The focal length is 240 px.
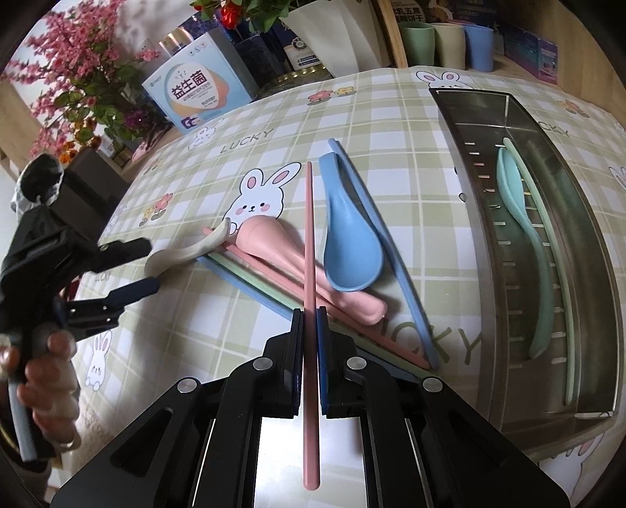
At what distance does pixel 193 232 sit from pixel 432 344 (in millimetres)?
249

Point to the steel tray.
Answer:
[477, 218]

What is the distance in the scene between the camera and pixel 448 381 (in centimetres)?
10.1

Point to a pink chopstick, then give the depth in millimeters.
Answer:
[310, 242], 156 millimeters

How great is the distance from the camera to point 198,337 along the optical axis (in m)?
0.175

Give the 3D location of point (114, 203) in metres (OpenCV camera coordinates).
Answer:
(-0.676, -0.196, 0.624)

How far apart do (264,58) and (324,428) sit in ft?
2.473

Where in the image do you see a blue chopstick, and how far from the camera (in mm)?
(391,249), 150 mm

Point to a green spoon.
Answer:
(523, 218)

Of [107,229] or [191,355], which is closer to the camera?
[191,355]

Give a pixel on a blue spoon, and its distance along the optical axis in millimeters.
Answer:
(348,242), 153 millimeters

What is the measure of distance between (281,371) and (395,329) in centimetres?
7.7

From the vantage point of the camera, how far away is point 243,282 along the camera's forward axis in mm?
178

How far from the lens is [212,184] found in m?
0.286

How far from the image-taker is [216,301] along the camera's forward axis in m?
0.186

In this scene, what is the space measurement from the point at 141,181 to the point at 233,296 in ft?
1.672

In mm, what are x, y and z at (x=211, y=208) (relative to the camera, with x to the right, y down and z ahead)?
(-111, -59, 257)

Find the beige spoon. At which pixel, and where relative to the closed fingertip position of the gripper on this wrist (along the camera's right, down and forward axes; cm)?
(185, 253), offset (-11.7, -4.3, 7.8)

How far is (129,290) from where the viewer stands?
177 millimetres

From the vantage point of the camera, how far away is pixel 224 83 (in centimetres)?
45.1

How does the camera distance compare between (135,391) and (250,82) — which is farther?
(250,82)

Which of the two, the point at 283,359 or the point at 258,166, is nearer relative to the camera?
the point at 283,359

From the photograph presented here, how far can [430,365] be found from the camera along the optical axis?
109mm
